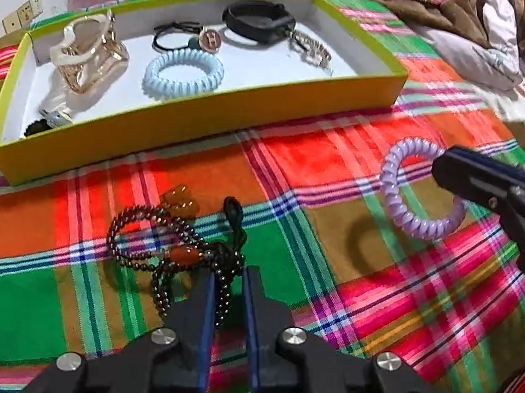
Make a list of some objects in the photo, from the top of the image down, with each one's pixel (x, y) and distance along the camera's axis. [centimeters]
black wristband: [280, 25]; 22.8 cm
light blue spiral hair tie: [153, 84]; 19.1 cm
black beaded bracelet: [226, 259]; 12.4 cm

